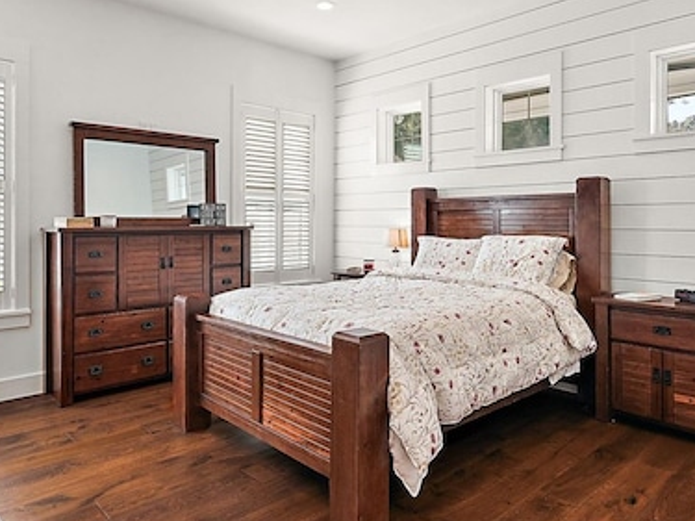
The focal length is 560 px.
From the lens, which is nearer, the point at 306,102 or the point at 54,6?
the point at 54,6

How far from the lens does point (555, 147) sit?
422 centimetres

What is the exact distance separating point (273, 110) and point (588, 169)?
10.2 ft

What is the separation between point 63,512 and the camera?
2.62 meters

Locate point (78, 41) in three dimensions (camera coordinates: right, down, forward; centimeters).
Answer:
(-211, -173, 429)

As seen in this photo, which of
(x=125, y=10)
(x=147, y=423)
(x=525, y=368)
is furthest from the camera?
(x=125, y=10)

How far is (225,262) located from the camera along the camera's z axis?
483 cm

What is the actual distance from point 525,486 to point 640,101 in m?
2.64

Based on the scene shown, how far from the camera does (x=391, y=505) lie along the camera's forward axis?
268cm

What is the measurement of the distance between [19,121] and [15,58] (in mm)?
458

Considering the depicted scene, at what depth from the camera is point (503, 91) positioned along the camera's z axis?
4669mm

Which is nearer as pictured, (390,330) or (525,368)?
(390,330)

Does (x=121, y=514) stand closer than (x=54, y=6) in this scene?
Yes

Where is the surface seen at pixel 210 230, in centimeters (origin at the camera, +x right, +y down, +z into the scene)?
(-114, -26, 469)

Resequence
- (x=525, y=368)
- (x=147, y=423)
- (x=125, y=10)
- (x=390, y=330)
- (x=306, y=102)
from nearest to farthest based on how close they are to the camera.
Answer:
(x=390, y=330) → (x=525, y=368) → (x=147, y=423) → (x=125, y=10) → (x=306, y=102)

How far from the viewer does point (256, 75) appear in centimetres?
543

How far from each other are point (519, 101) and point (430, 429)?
10.4 feet

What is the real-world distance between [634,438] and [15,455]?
355 centimetres

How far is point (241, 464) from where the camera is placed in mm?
3079

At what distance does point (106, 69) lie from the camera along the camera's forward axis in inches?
175

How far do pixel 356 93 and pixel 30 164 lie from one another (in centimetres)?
322

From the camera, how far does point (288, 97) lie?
571 cm

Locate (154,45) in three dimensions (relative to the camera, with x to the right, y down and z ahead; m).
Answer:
(-1.66, -1.87, 4.70)
